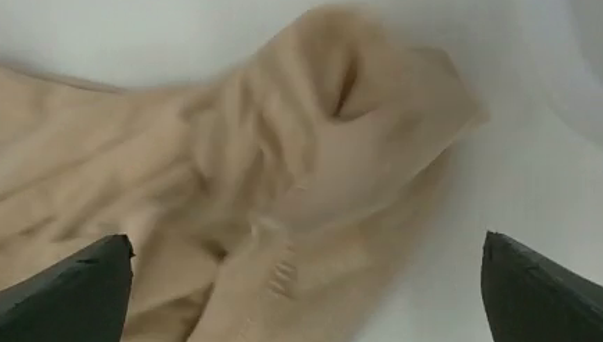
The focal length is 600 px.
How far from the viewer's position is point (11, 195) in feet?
0.94

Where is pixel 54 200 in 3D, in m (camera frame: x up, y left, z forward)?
(-0.014, 0.115, 0.279)

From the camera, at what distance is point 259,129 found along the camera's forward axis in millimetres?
249

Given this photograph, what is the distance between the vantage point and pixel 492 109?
25.2 cm

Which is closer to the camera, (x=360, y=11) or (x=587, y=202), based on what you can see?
(x=587, y=202)

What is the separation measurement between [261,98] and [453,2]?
9.5 centimetres

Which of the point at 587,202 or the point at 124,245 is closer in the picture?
the point at 124,245

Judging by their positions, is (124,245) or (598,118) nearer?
(124,245)

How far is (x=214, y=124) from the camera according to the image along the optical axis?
0.25m

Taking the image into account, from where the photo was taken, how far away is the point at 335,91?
0.811 feet

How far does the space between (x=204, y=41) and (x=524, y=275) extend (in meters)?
0.22

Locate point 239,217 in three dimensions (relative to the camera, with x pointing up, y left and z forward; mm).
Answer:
(-20, 26, 256)

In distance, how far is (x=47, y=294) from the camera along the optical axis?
104mm

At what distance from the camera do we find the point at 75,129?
27.9 centimetres

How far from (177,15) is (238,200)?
10.7cm

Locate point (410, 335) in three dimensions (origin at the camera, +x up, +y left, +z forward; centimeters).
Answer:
(-6.9, -4.6, 25.0)

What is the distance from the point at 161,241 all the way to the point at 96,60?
0.12 metres

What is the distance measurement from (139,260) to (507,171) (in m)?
0.16

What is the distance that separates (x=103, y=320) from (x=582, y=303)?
0.10m

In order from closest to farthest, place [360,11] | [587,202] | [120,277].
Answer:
[120,277] < [587,202] < [360,11]

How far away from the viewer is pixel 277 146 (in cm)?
25.1

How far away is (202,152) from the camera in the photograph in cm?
25.2

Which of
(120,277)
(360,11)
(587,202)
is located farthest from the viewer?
(360,11)
